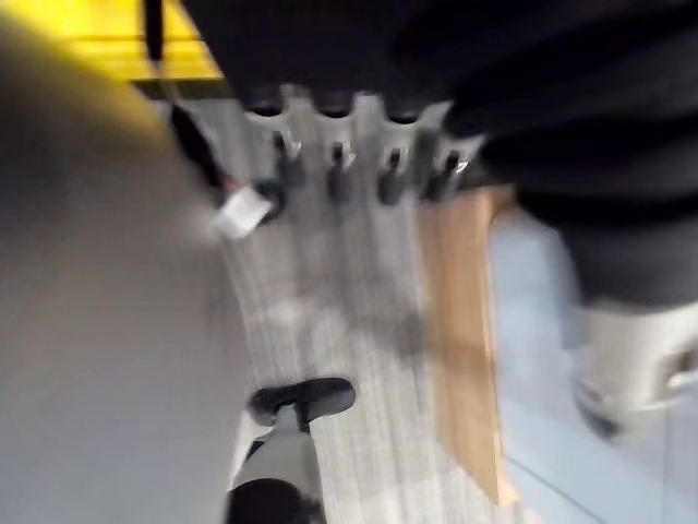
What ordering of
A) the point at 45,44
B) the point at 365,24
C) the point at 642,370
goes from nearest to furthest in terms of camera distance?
the point at 365,24, the point at 45,44, the point at 642,370

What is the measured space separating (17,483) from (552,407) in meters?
0.565

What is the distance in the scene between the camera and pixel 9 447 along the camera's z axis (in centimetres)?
7.7

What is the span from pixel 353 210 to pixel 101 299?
552 mm

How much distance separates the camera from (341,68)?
0.312ft

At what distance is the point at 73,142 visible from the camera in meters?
0.112

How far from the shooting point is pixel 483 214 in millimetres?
526

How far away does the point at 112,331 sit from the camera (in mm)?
111

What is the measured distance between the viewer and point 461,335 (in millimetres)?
668

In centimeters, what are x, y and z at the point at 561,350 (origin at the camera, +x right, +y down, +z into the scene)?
(27.0, 9.2, 45.2)

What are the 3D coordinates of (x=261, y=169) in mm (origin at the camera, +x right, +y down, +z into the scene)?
(-166, -194, 592)

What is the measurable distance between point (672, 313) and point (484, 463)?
630 mm

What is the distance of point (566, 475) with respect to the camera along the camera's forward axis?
0.495 metres

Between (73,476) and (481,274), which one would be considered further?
(481,274)

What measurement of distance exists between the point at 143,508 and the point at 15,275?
3.16 inches

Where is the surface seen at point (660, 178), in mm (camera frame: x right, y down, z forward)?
(81, -27, 91)

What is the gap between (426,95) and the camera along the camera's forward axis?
0.098 m

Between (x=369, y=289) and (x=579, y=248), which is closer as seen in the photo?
(x=579, y=248)

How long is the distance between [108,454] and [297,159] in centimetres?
14.0

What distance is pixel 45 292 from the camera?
9.1 cm

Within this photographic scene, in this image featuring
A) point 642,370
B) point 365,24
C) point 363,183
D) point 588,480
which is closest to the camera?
point 365,24

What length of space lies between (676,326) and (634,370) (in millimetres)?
58

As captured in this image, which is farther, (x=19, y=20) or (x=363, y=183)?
(x=363, y=183)
